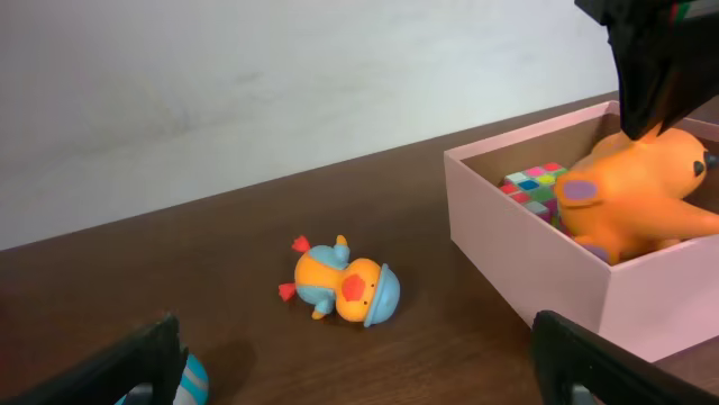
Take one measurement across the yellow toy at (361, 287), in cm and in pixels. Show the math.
Real span ≈ 9.7 cm
Edges: (296, 266), (398, 300)
Apparent span = √((398 − 296)² + (300 − 266)²) = 108 px
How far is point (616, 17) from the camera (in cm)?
19.0
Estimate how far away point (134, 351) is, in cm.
7.5
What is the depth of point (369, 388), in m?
0.26
